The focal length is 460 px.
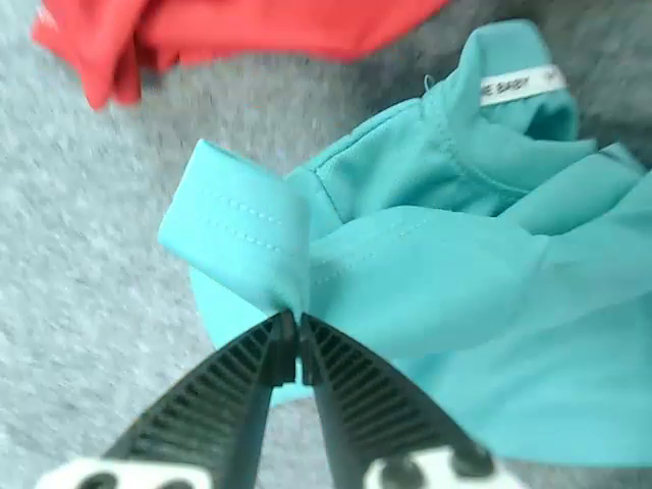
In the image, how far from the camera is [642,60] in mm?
201

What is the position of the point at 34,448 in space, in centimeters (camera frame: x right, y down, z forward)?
(-18.4, 12.9, 29.1)

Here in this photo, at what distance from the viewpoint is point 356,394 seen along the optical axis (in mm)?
97

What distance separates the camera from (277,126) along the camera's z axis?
0.759 feet

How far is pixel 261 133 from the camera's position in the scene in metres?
0.233

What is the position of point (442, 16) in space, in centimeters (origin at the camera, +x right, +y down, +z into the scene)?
(5.4, -10.4, 21.1)

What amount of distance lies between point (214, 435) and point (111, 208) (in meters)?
0.202

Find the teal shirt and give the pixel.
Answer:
(458, 296)

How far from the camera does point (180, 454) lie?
0.262 feet

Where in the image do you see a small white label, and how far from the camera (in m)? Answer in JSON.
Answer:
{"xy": [521, 86], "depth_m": 0.181}

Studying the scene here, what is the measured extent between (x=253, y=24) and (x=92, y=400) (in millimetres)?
233

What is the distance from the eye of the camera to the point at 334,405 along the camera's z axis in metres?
0.095

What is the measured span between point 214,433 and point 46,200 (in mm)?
228

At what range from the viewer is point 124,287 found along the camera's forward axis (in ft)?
0.856

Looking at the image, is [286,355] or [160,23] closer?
[286,355]

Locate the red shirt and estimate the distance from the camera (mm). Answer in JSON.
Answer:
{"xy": [254, 26], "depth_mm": 190}

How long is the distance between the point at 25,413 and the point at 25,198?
135mm

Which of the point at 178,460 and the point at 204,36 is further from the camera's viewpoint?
the point at 204,36

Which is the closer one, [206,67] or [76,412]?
[206,67]

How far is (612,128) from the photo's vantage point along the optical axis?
209 millimetres
